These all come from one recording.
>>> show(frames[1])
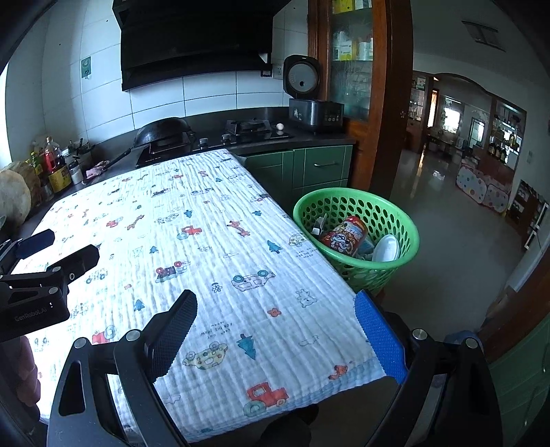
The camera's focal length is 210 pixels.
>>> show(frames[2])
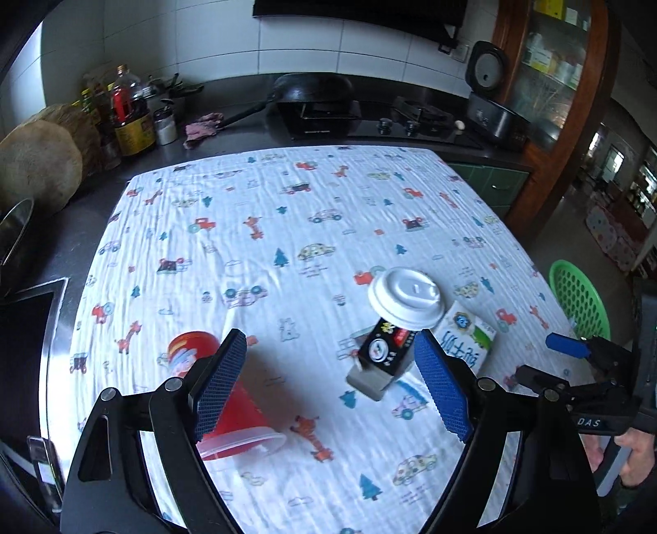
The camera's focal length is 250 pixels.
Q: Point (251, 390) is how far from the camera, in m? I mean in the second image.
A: 0.221 meters
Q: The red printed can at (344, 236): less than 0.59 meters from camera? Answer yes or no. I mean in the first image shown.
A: yes
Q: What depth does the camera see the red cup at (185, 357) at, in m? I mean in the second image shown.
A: 0.175 meters
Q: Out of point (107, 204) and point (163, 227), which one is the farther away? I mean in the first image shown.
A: point (107, 204)
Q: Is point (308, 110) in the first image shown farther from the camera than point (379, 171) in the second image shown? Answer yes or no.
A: yes
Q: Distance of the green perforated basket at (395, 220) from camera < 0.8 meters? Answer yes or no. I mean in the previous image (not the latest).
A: yes
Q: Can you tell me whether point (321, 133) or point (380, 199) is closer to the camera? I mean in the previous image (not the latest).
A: point (380, 199)
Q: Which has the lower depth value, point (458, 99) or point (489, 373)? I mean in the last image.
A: point (489, 373)
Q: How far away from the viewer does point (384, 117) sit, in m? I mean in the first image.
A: 0.875 meters
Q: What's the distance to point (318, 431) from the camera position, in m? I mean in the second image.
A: 0.202 meters
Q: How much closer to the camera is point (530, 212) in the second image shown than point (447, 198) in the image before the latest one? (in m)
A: 1.299 meters
